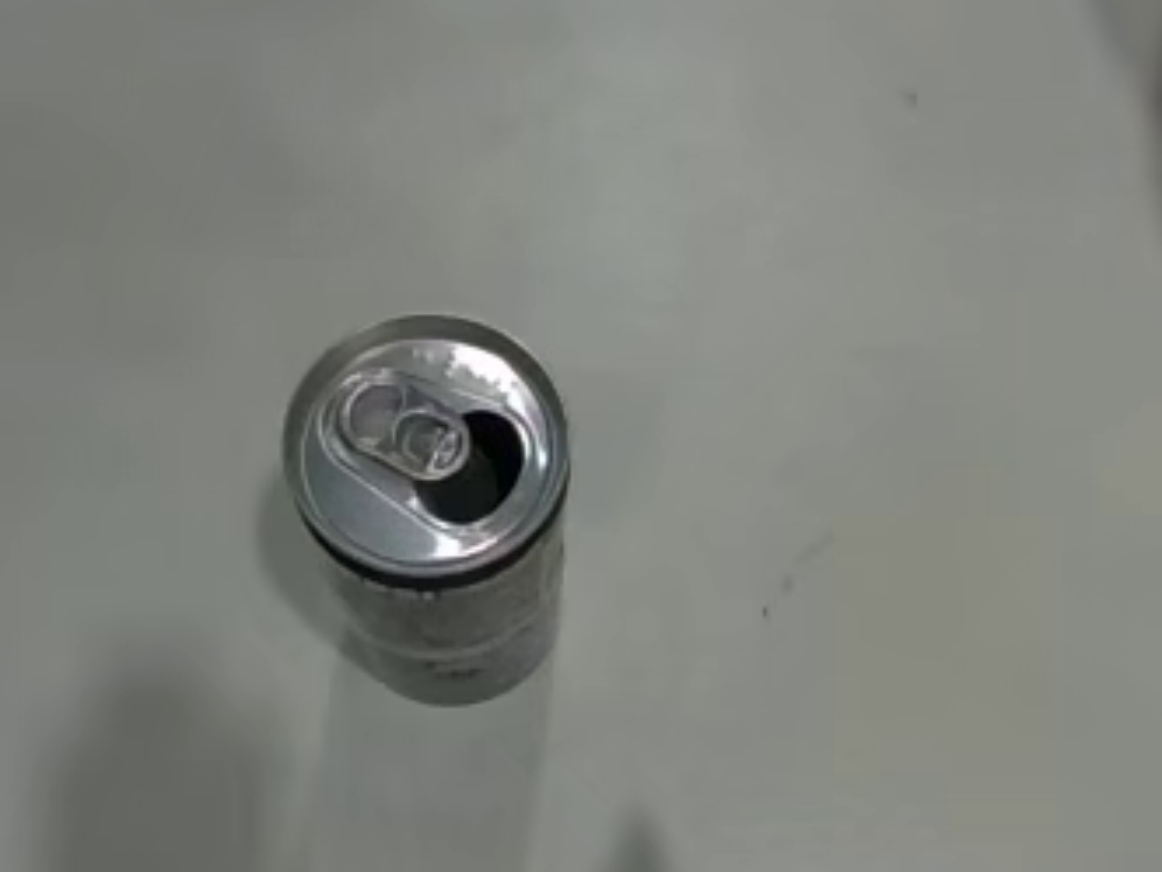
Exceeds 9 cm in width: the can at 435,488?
No
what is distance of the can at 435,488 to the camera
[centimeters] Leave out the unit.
24
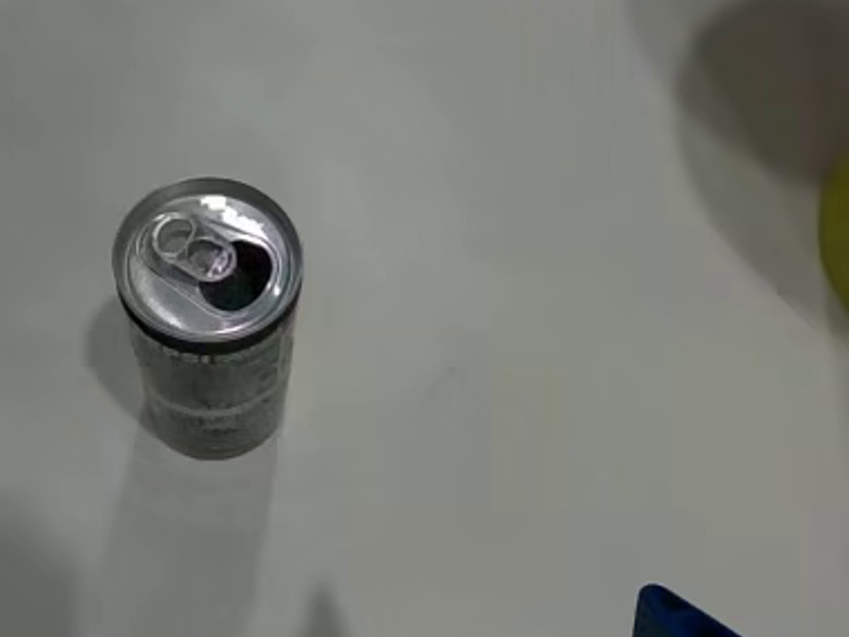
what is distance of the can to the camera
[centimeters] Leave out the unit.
23
